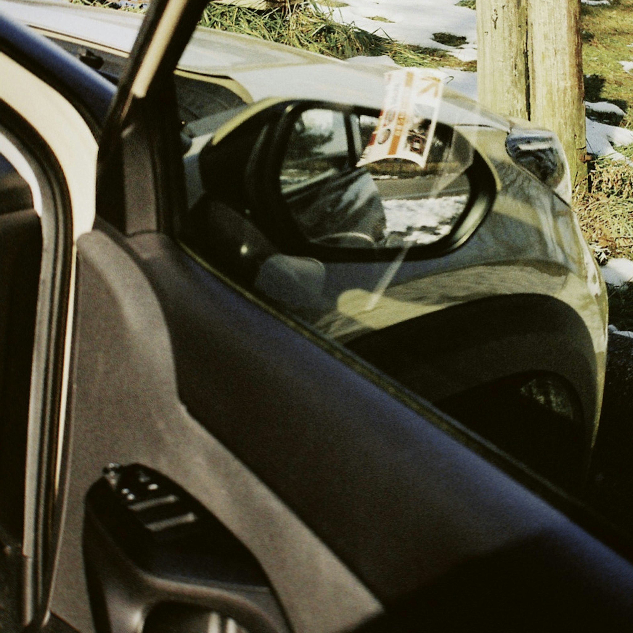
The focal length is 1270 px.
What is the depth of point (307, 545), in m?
0.95
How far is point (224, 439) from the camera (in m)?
1.03
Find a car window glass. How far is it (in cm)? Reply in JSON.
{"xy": [469, 176], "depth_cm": 103.9}
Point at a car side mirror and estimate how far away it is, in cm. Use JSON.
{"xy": [344, 185], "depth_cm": 109.8}
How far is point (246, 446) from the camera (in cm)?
101.5
